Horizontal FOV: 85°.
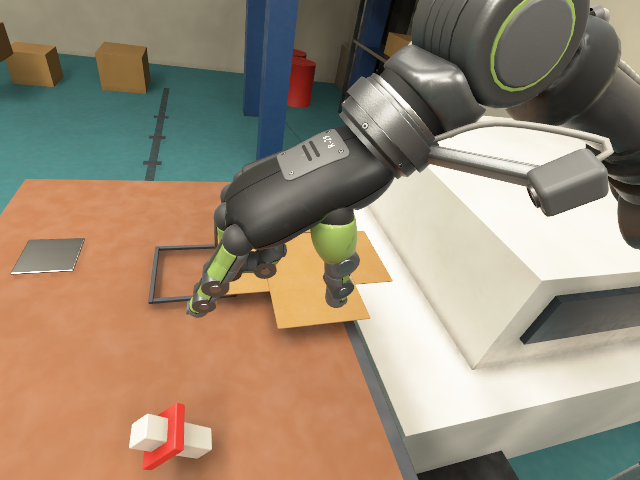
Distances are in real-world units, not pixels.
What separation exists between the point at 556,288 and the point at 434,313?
392mm

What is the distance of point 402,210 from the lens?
1.309 m

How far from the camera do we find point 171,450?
15.67 inches

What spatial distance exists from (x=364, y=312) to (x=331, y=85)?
17.472 feet

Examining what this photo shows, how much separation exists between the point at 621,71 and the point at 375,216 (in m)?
1.301

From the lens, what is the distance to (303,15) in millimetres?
4805

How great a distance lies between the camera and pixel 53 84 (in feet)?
11.559

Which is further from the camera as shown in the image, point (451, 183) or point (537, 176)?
point (451, 183)

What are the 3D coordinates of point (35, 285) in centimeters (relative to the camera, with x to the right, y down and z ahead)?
(-51.8, 8.3, 64.0)

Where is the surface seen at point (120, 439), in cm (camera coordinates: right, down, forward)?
(-26.9, 26.9, 47.3)

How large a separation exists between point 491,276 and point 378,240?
54.3 cm

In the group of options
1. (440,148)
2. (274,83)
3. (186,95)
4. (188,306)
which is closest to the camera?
(440,148)

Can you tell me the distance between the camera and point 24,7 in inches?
158.68

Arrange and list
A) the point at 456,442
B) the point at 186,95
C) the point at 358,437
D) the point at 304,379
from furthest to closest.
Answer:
1. the point at 186,95
2. the point at 456,442
3. the point at 304,379
4. the point at 358,437

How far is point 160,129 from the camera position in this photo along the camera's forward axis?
3183 mm

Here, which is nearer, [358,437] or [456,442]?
[358,437]

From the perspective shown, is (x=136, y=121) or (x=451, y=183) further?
(x=136, y=121)

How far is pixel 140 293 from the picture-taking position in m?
0.665

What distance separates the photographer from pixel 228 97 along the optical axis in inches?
164.35

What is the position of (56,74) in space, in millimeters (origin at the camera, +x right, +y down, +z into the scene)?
(-2706, -1700, 3605)

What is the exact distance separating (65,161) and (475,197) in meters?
2.779

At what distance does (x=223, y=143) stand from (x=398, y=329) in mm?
2669

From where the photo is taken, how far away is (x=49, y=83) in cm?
350.7
